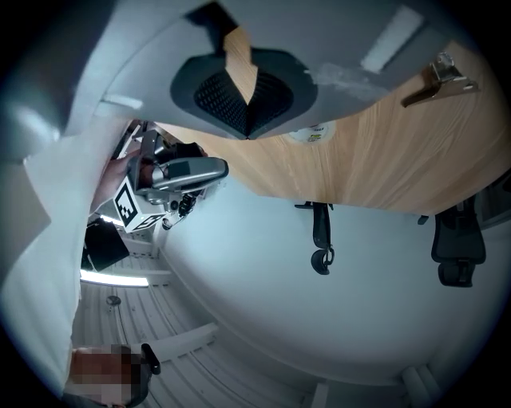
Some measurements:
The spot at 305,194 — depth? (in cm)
60.9 cm
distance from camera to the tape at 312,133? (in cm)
25.1 cm
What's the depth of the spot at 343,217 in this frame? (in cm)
115.8 cm
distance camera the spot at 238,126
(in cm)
6.9 cm
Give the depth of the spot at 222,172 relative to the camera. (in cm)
16.2 cm
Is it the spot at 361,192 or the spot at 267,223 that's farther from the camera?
the spot at 267,223
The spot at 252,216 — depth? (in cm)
174.2 cm
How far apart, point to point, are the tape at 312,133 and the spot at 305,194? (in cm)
40.3 cm
